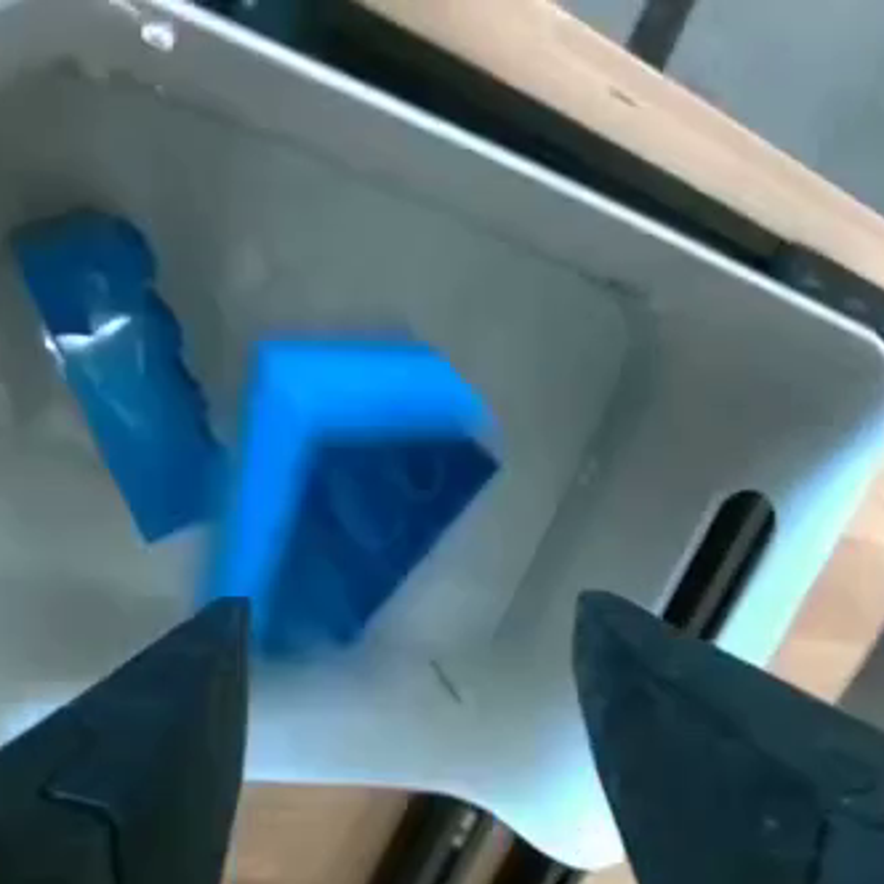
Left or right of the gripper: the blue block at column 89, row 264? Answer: Left.
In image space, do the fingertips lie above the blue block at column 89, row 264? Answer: No.
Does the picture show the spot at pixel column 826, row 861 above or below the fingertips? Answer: Below.
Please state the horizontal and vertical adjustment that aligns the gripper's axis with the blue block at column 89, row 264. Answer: 0.058 metres left / 0.037 metres up.
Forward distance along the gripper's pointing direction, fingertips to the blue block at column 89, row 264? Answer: 0.071 metres.
